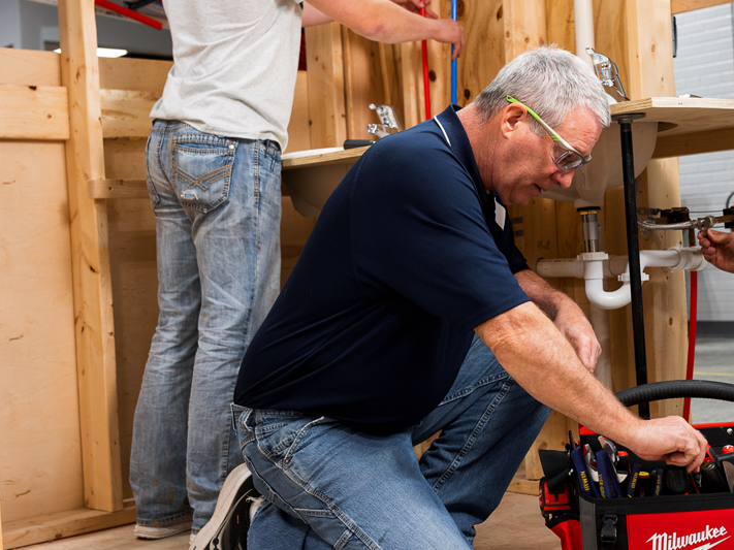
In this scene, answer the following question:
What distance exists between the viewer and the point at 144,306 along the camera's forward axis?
270cm

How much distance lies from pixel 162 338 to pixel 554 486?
1.15m

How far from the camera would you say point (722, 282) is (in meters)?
7.71

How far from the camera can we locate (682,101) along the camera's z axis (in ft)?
5.78

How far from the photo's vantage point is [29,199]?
8.20 feet

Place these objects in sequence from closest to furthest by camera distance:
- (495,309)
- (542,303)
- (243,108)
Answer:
1. (495,309)
2. (542,303)
3. (243,108)

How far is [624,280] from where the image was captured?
2.27 m

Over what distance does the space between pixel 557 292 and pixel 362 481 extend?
579 mm

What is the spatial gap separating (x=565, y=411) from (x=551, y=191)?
3.26 feet

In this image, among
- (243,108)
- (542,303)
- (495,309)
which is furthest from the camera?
(243,108)

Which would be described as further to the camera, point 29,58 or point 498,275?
point 29,58

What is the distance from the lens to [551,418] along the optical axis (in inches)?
101

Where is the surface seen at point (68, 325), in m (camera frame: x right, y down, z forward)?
(-0.80, 0.14, 2.56)

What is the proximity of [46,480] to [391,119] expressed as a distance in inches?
53.2

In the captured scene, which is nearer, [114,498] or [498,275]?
[498,275]

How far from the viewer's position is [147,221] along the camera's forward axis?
8.84ft

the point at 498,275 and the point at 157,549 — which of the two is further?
the point at 157,549

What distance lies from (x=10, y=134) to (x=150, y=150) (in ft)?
1.45

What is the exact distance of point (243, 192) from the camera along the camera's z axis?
7.01 ft

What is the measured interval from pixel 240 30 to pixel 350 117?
75 cm

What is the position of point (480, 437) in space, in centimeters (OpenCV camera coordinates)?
(22, 31, 177)

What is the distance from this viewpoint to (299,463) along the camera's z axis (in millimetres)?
1535

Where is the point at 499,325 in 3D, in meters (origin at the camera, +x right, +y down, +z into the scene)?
(0.19, 0.07, 1.32)
